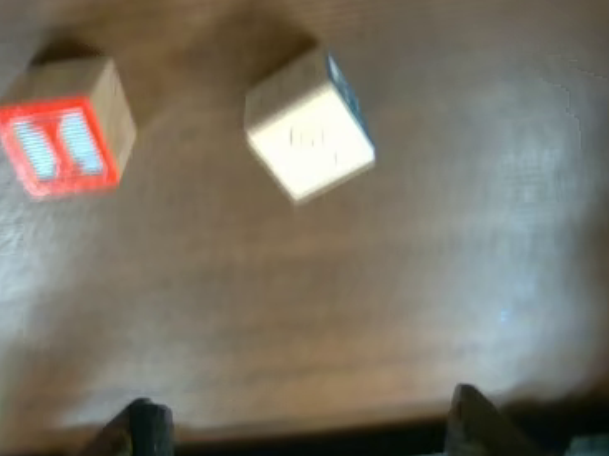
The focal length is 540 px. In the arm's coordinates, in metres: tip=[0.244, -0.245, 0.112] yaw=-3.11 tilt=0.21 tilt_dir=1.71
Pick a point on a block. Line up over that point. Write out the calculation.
Block: at (306, 126)
Going straight down, the gripper lands at: (282, 169)
Offset right in the picture: about 0.006 m
Offset up in the picture: about 0.014 m
Picture right, in the arm's axes = (cos(yaw), sin(yaw)) = (cos(-3.11), sin(-3.11)) = (-1.000, -0.032)
Picture up, in the arm's axes = (-sin(yaw), cos(yaw)) = (0.032, -1.000)
Move = offset right * picture right + offset up * picture up = 0.006 * (-1.000, -0.032) + 0.014 * (0.032, -1.000) = (-0.006, -0.014) m
New position = tip + move = (0.244, -0.245) + (-0.006, -0.014) = (0.238, -0.259) m
Distance to move = sqrt((-0.006)^2 + (-0.014)^2) = 0.015 m
Lined up already (within 0.02 m)? 0.015 < 0.02, so yes
